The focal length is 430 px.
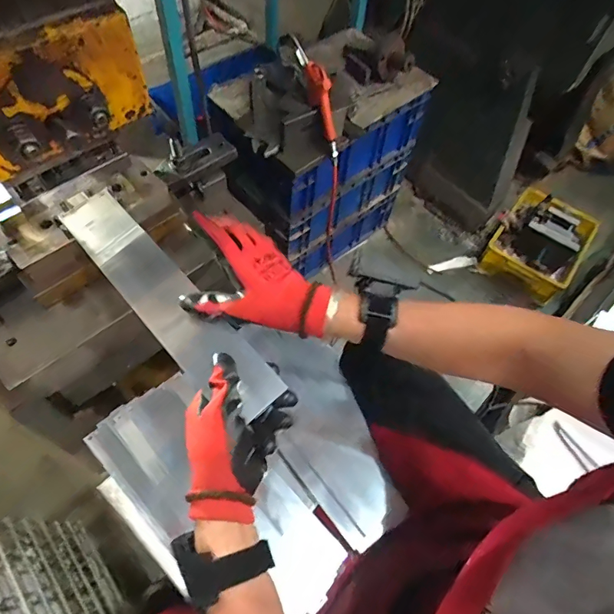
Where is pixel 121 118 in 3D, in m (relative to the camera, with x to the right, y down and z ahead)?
(-0.169, -0.172, 0.397)

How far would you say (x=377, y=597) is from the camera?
0.51 m

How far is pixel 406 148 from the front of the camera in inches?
49.12

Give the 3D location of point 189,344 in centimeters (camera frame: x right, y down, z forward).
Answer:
(-11.5, 3.7, 42.8)

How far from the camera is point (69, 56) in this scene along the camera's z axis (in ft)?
1.08

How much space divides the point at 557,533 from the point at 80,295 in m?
0.52

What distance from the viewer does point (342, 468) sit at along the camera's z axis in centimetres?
57.0

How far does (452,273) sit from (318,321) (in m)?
1.10

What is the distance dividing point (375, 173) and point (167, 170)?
2.539 ft

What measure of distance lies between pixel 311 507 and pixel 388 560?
111mm

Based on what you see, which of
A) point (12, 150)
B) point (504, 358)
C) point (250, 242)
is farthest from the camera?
point (250, 242)

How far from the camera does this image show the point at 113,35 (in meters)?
0.34

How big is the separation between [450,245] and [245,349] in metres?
1.23

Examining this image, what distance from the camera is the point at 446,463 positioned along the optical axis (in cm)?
52.2

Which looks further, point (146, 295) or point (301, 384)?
point (301, 384)

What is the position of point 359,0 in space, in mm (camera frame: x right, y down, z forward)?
(145, -847, 1201)

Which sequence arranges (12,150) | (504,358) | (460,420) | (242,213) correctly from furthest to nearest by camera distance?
(242,213) → (460,420) → (504,358) → (12,150)

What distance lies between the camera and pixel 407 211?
1568mm

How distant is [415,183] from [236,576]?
148.5cm

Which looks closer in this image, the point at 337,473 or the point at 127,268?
the point at 127,268

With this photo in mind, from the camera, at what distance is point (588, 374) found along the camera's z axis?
0.36m

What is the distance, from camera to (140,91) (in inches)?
15.24
